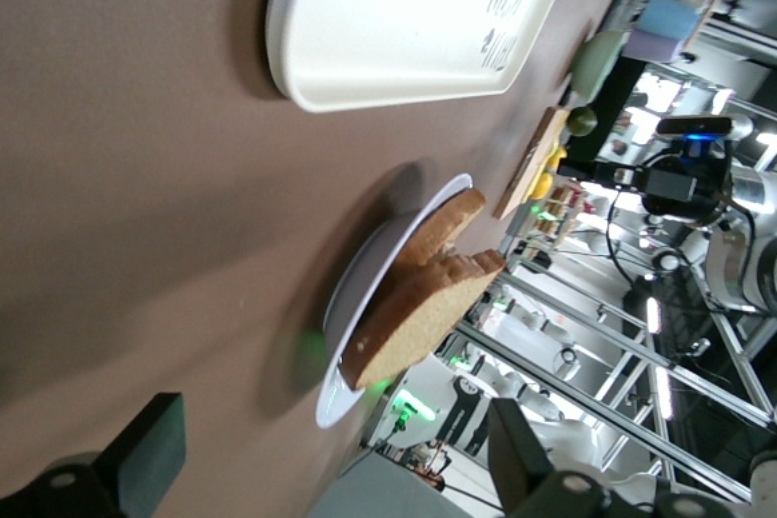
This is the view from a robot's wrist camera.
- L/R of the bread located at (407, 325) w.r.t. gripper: right
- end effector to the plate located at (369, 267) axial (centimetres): 16.0
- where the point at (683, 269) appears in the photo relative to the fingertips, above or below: above
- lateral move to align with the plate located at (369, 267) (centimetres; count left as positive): -0.9
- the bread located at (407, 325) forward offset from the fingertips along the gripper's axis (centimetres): 15.9
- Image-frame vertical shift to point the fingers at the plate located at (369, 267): up
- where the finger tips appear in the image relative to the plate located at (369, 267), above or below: below
